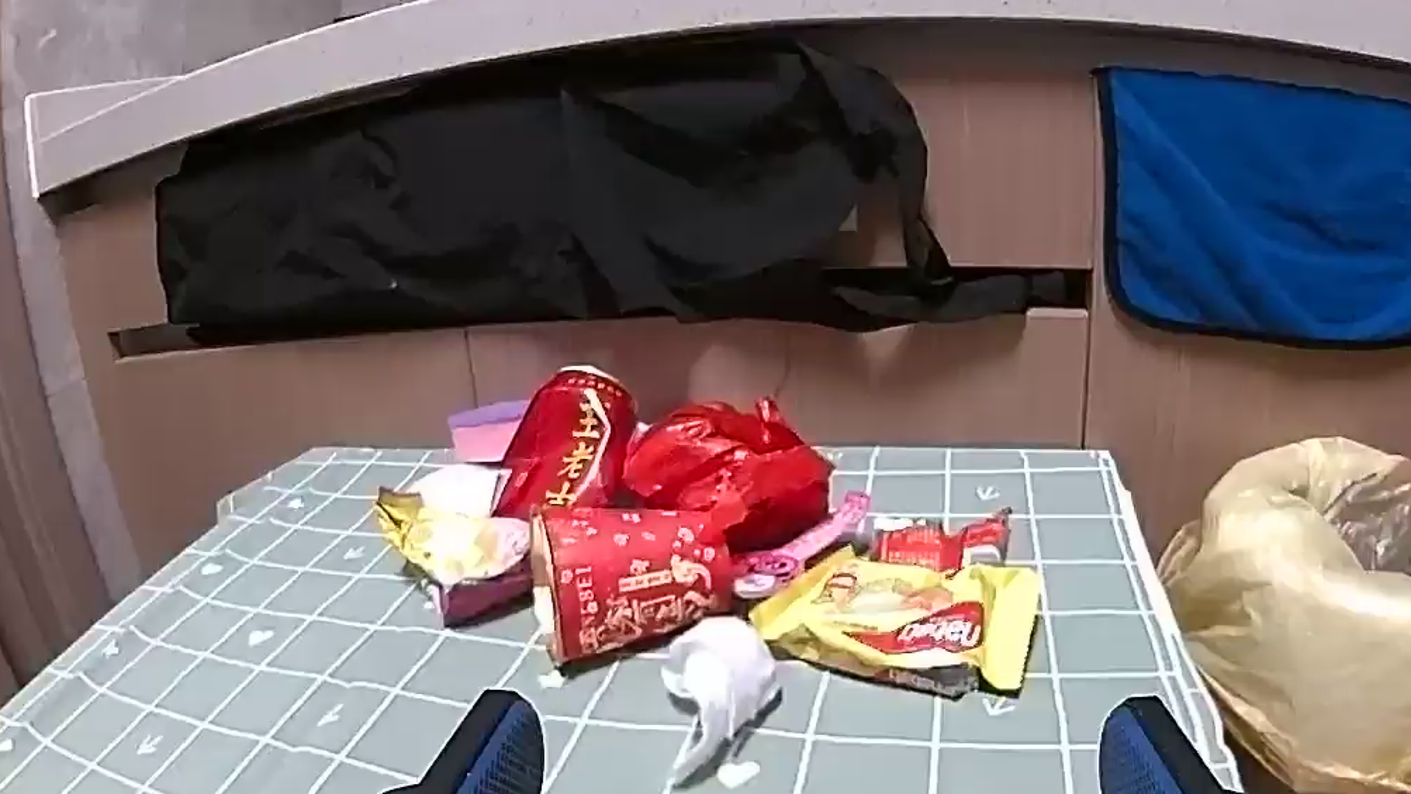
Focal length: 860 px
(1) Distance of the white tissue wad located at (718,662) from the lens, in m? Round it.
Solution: 0.31 m.
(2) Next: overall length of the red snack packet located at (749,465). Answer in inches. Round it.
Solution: 4 in.
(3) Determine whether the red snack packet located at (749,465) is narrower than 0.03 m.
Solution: No.
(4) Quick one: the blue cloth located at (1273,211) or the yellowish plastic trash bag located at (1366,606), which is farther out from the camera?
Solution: The blue cloth.
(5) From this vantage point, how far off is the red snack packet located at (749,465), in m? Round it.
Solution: 0.41 m.
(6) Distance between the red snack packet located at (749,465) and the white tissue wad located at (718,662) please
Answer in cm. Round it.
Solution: 12 cm.
